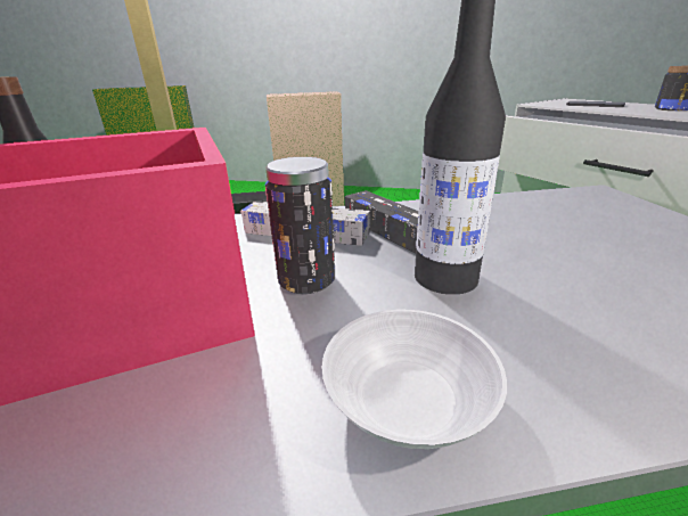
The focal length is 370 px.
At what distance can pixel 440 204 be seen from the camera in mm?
376

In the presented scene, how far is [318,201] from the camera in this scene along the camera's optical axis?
1.231 feet

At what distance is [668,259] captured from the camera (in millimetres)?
476

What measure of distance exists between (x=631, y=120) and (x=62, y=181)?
4.780 feet

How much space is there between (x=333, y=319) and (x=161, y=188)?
0.20 metres

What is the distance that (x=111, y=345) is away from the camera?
0.31 m

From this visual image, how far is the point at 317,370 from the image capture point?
1.055 feet

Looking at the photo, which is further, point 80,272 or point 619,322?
point 619,322

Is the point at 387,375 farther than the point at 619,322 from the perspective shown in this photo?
No

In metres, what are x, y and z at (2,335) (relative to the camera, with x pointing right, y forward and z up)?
(-0.253, 0.276, -0.057)

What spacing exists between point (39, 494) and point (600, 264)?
1.914 ft

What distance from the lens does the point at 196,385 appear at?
31.1 cm

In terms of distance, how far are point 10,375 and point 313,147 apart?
222.5 centimetres

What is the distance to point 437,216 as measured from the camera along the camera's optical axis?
1.256ft

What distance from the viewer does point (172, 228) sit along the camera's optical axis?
0.950ft

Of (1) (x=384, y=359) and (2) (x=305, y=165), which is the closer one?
(1) (x=384, y=359)

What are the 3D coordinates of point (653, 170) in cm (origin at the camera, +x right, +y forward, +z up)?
(63.7, 75.8, 18.1)
